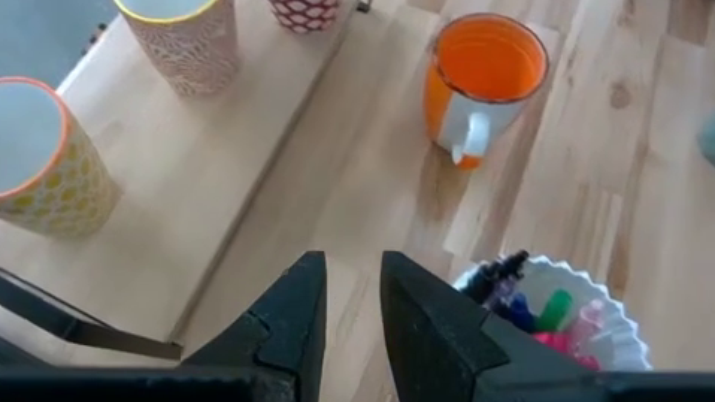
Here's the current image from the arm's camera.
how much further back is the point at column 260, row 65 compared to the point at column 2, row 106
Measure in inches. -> 5.7 inches
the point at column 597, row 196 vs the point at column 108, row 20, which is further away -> The point at column 108, row 20
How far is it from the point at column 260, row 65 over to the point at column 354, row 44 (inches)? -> 4.6 inches
